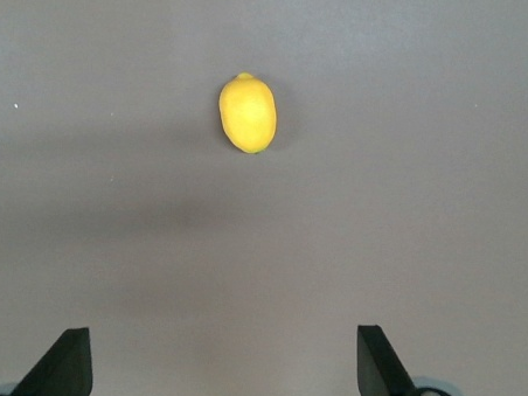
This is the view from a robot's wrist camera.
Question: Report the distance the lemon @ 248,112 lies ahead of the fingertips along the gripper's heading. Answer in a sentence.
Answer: Looking down the gripper's axis, the fingertips are behind the lemon @ 248,112 by 34.0 cm.

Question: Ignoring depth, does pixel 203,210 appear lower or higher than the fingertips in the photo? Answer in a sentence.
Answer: Pixel 203,210 is higher in the photo.

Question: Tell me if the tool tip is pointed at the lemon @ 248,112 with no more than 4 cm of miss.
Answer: Nope.

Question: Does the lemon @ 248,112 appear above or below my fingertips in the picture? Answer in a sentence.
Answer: In the picture, the lemon @ 248,112 is above the fingertips.

